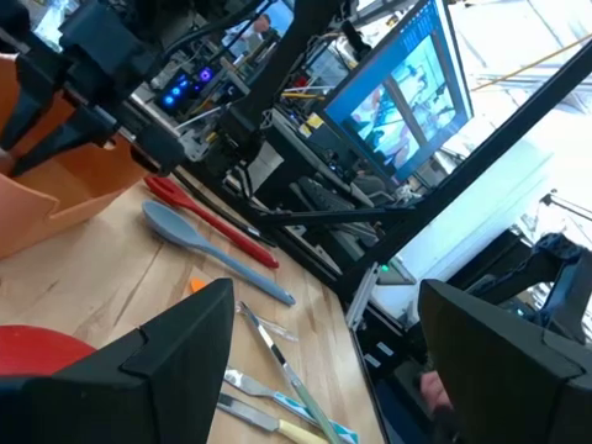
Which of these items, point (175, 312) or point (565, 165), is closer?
point (175, 312)

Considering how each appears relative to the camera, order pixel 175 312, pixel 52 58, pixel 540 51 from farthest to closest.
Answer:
1. pixel 540 51
2. pixel 52 58
3. pixel 175 312

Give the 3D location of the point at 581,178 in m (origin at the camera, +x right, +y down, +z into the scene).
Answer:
(2.221, -0.340, 3.102)

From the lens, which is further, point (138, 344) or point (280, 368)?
point (280, 368)

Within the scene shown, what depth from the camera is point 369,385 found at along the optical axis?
17.61 inches

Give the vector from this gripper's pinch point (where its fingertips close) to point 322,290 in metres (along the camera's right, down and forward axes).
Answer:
(0.027, 0.073, 0.434)

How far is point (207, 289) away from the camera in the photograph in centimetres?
9.7

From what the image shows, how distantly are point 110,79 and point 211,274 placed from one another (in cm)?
18.7

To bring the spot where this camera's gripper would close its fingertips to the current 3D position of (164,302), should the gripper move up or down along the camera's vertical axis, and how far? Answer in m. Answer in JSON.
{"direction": "down", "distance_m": 0.042}

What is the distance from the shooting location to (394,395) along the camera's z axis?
1.562 feet

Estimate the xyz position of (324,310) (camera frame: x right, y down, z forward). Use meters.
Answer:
(0.036, 0.112, 0.505)

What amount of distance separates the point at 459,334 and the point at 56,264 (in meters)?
0.257

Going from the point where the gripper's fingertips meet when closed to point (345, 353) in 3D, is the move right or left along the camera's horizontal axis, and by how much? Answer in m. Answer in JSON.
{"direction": "right", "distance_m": 0.049}

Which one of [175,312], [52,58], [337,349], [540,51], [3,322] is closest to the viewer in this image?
[175,312]

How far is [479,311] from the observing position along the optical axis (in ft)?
0.274

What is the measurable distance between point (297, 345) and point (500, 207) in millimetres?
3053

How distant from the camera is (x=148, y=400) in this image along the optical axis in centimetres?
5.8

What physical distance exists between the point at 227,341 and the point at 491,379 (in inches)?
2.30

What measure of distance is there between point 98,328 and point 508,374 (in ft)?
0.795

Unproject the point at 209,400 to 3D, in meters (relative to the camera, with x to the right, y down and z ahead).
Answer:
(-0.019, 0.038, 0.085)

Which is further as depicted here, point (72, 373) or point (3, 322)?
point (3, 322)

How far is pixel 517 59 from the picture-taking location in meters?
3.167

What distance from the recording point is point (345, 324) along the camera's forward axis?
0.519 meters

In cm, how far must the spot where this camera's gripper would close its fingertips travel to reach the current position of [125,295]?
22.0

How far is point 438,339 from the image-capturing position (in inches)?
3.74

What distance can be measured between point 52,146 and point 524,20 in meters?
3.697

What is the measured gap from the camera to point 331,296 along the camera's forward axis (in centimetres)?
55.1
